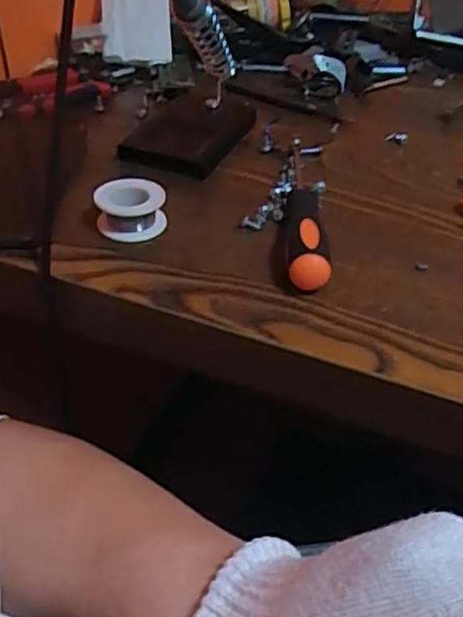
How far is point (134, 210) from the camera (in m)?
0.402
